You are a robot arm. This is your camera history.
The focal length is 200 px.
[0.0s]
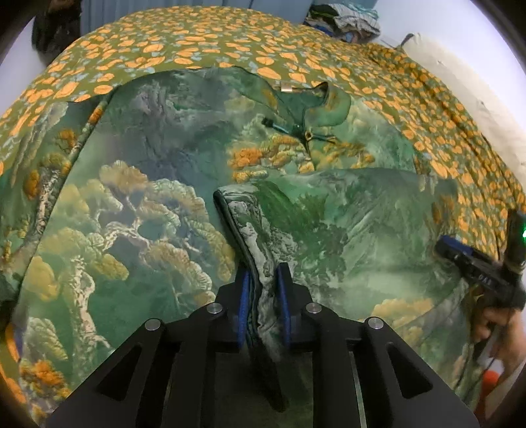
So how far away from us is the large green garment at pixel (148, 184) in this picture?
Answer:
Roughly 4.2 inches.
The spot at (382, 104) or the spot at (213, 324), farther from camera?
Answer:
The spot at (382, 104).
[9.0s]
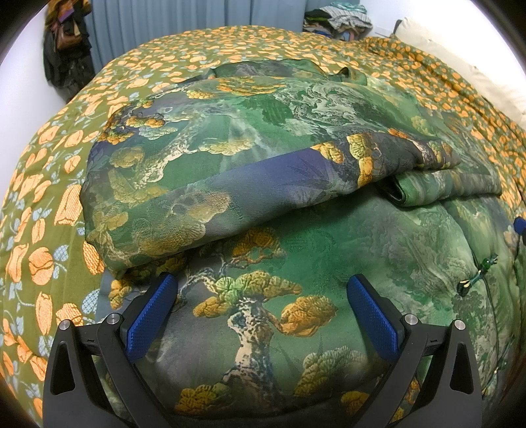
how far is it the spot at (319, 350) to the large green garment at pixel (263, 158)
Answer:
Roughly 3.9 inches.
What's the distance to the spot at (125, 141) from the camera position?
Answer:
Roughly 4.5 inches.
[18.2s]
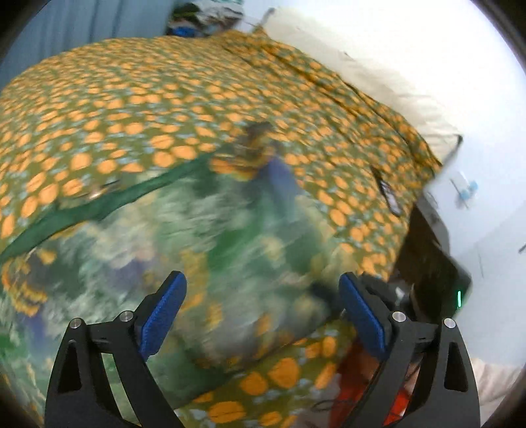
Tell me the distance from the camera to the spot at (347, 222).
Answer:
Roughly 18.8 inches.
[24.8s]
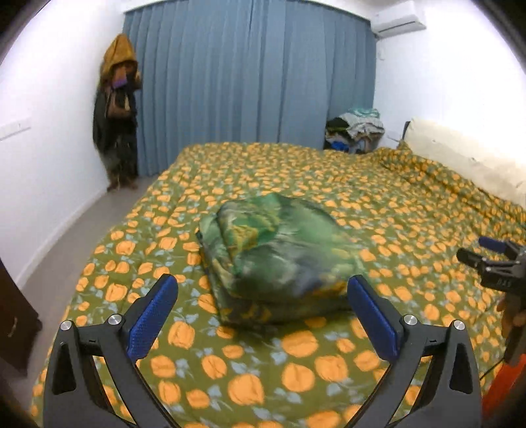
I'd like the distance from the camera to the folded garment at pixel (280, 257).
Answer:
Roughly 10.0 inches.
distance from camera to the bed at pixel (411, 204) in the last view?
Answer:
Roughly 31.1 inches.
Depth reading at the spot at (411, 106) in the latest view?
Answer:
Roughly 57.7 inches.
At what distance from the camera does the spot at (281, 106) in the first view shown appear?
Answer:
Roughly 6.8 inches.
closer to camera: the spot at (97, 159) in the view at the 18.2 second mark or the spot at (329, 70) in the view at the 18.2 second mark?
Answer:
The spot at (97, 159) in the view at the 18.2 second mark.
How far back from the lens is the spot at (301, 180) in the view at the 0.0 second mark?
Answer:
Roughly 5.4 inches.
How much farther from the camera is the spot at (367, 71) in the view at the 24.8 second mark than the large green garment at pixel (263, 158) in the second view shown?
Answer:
70.8 inches.
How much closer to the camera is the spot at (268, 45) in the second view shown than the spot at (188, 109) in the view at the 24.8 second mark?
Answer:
55.7 inches.
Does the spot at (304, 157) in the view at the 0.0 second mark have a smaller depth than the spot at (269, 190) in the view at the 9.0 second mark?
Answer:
No.
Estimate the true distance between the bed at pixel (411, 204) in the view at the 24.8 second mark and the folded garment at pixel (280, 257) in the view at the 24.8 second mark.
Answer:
Roughly 35.2 inches.
